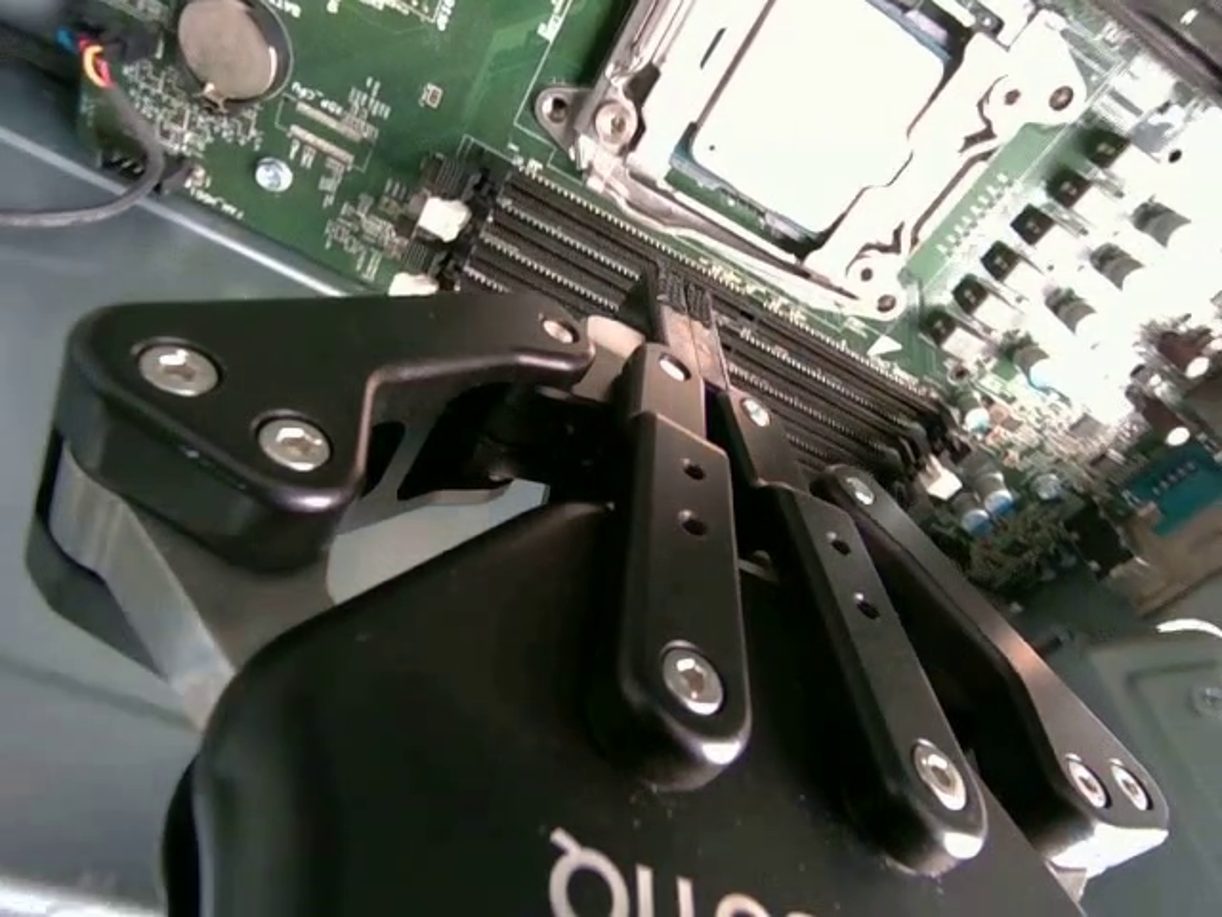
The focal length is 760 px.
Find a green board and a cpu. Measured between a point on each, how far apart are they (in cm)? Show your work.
Green board: at (382, 94), depth: about 17.0 cm
Cpu: at (816, 109), depth: about 16.1 cm
Difference in the image plane: about 9.6 cm
Depth difference = 17.0 - 16.1 = 0.9 cm
Distance = sqrt(difference in the image plane^2 + depth difference^2) = sqrt(9.6^2 + 0.9^2) = 9.6 cm
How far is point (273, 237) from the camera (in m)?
0.192
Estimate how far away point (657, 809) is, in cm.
6.4
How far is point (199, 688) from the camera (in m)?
0.069
